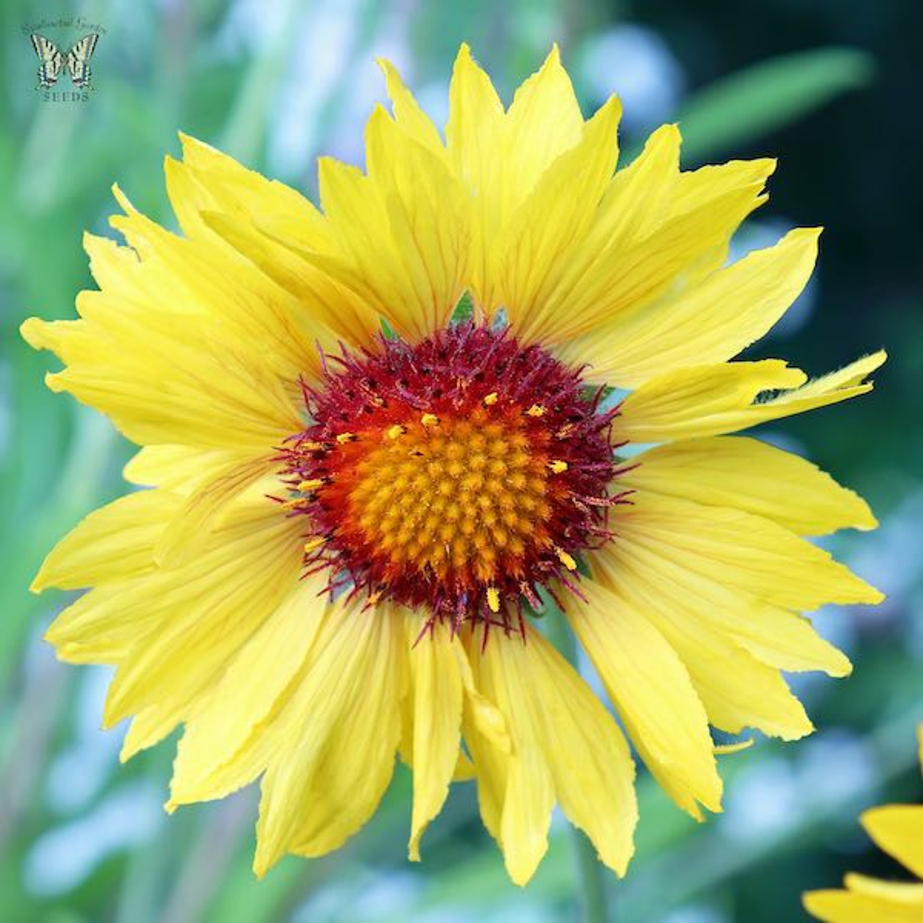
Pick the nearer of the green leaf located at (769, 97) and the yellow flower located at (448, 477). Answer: the yellow flower
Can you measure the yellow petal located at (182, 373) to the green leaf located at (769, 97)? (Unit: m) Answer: 0.123 meters
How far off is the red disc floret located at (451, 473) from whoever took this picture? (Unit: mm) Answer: 187 millimeters
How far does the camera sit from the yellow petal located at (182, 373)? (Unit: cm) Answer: 17.7 centimeters
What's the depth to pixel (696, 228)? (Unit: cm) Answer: 17.2 centimeters
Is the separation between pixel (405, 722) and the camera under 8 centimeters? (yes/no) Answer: no
